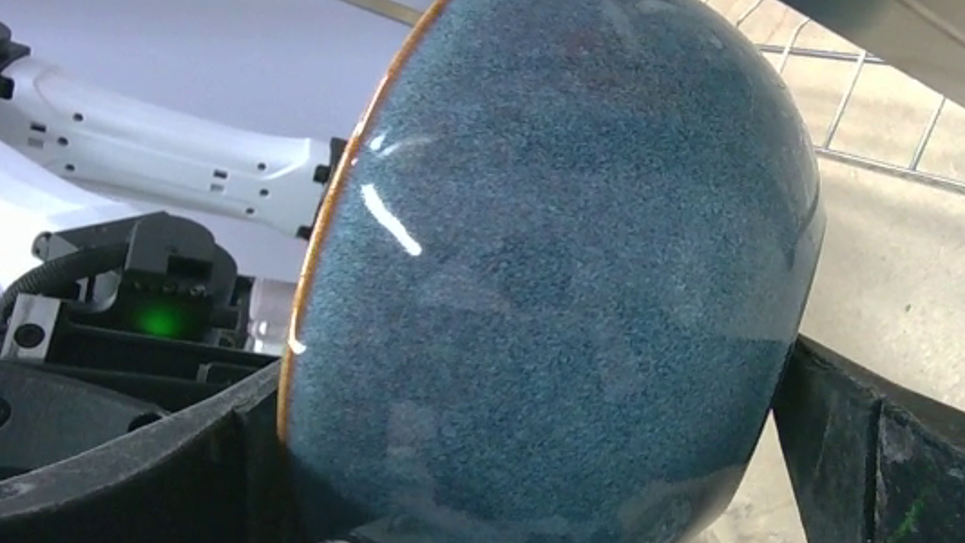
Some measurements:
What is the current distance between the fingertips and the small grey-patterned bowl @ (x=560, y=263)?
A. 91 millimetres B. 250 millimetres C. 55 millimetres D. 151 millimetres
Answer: C
